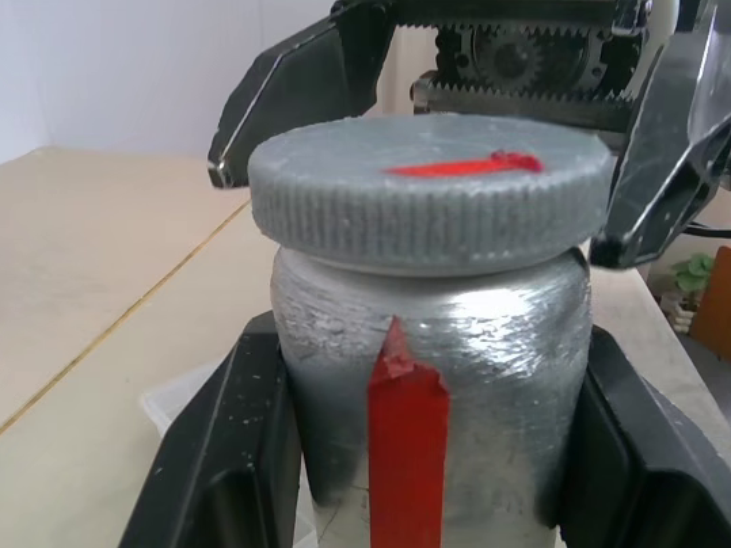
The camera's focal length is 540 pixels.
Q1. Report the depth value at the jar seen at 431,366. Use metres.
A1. Around 0.059 metres

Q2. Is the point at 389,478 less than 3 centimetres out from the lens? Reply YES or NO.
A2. NO

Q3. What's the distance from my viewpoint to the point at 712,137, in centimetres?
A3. Around 7.8 centimetres

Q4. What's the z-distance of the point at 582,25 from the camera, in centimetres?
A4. Around 11.6 centimetres

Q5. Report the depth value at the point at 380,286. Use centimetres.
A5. Around 6.0 centimetres

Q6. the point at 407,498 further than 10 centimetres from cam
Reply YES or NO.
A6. NO

